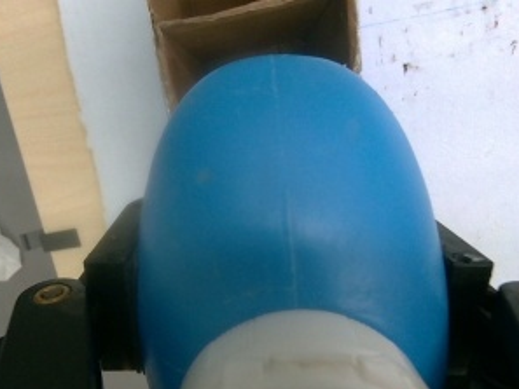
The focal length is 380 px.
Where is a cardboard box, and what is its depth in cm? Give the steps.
Position in the image: (217, 21)
Edges: (157, 55), (355, 21)
Apparent size = sqrt((355 - 157)^2 + (55 - 21)^2) = 201 px
Actual size: about 9.7 cm
Distance from the camera = focal length * actual size / apparent size = 380 * 9.7 / 201 = 18.3 cm
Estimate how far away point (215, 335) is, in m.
0.065
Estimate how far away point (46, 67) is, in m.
0.365
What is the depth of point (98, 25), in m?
0.344
